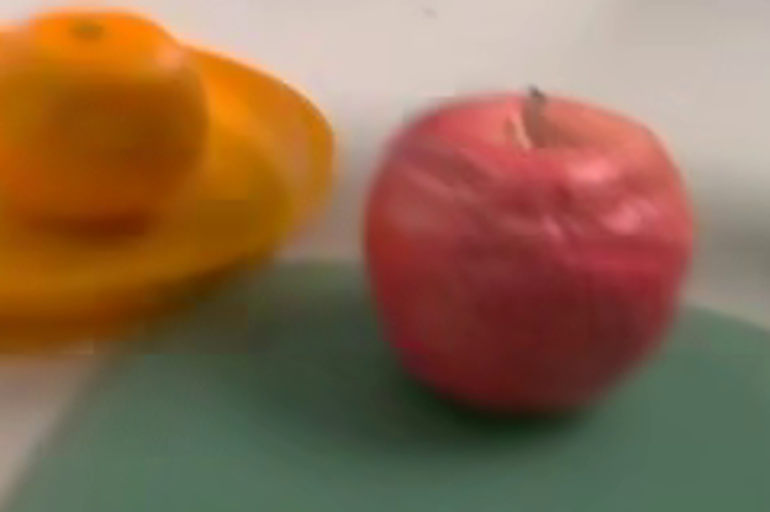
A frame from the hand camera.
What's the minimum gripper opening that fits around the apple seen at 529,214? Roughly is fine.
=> In reality, the apple seen at 529,214 is 8 centimeters wide.
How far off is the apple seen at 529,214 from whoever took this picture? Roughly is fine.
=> The range from the camera to the apple seen at 529,214 is 28 centimeters.
